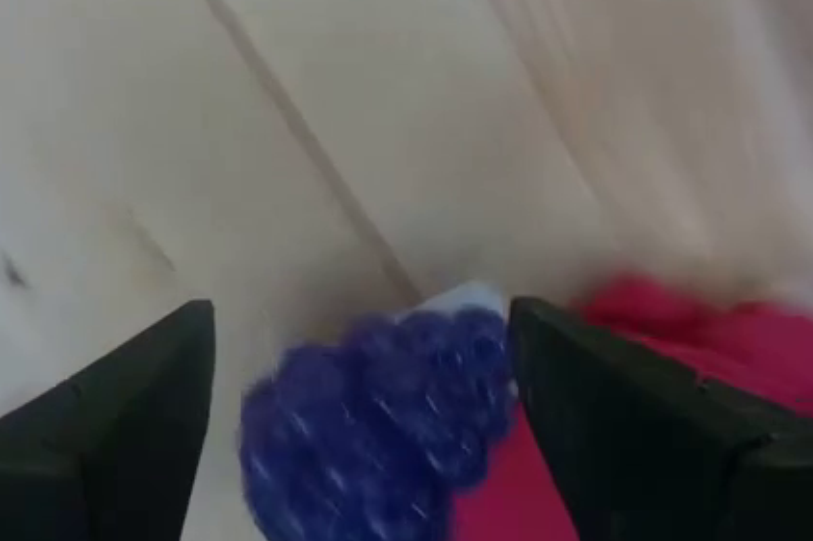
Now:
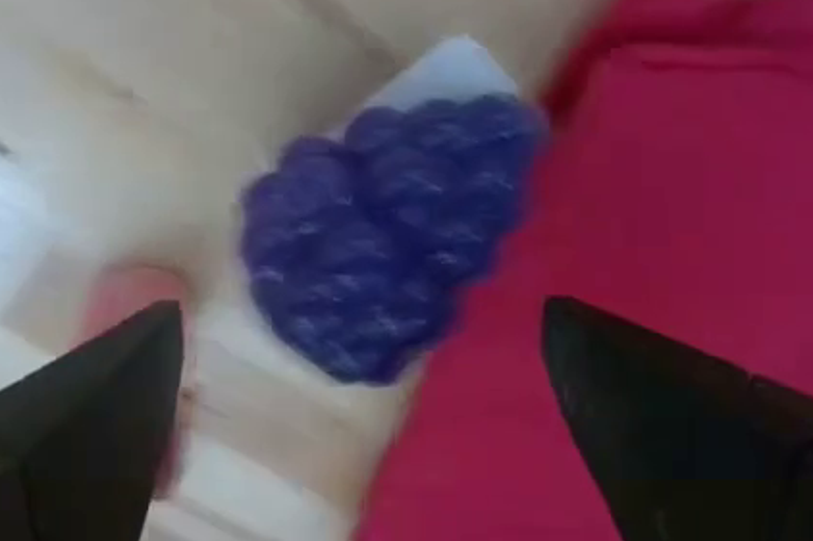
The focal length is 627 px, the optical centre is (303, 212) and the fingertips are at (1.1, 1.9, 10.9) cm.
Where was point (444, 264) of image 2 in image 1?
[435, 472]
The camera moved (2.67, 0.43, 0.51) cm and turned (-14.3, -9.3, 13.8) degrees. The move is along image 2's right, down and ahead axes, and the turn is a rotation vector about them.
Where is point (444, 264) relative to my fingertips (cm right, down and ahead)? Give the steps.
Match in image 1: (435, 472)
Lens distortion: small
Corrected for the turn = (435, 472) rotated by (14.3, 9.3, -13.8) degrees = (574, 263)
Shift in x = 574 - 444 = 130 px
Pixels from centre = 574 - 303 = 271 px
Depth = (focal length · move right - pixels from centre · move ahead) / shift = (627 · 2.67 - 271 · 0.51) / 130 = (1674.09 - 138.21) / 130 = 1535.88 / 130 = 11.8 cm
Right of the camera = (x - centre x) · depth / focal length = (444 - 303) · 11.8 / 627 = 2.7 cm
Down from the camera = (y - centre y) · depth / focal length = (264 - 212) · 11.8 / 627 = 1.0 cm
Offset = (right, down, depth) - fingertips = (2.7, 1.0, 11.8) - (1.1, 1.9, 10.9) = (1.6, -0.9, 0.9) cm
If I closed now, would that point be between the fingertips? maybe
